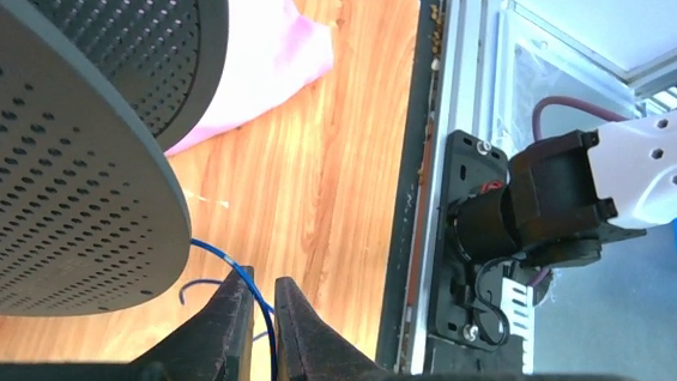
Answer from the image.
Moving straight along its axis, the tool tip reaches the level of the pink cloth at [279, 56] after twenty-nine centimetres.
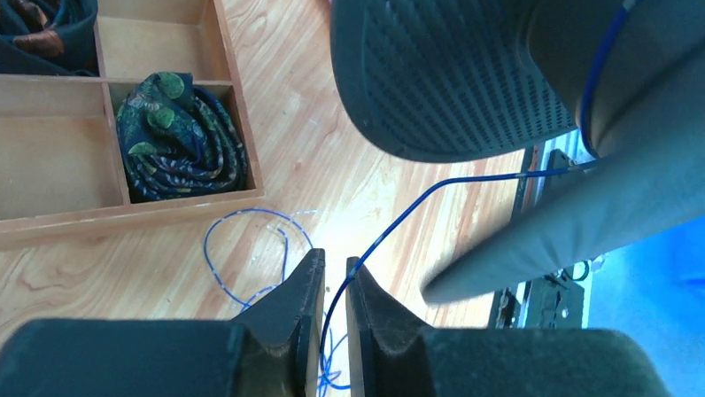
Moving straight along its axis, the tool tip reaches the level of the wooden tray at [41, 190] after eight centimetres.
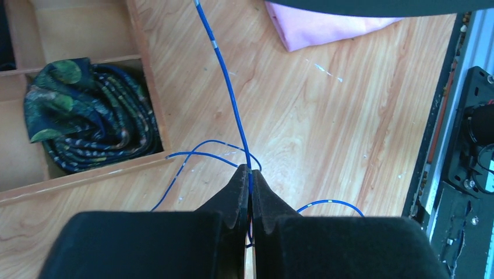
Moving straight along its axis, the tool tip reaches the level of the wooden divided tray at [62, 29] after fifteen centimetres.
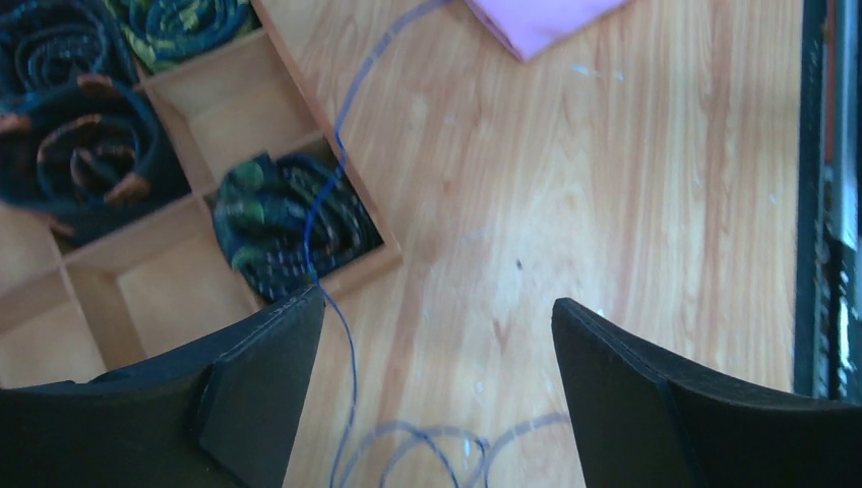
Moving straight along its axis, the tool tip reaches the level of the wooden compartment tray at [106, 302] after six centimetres.
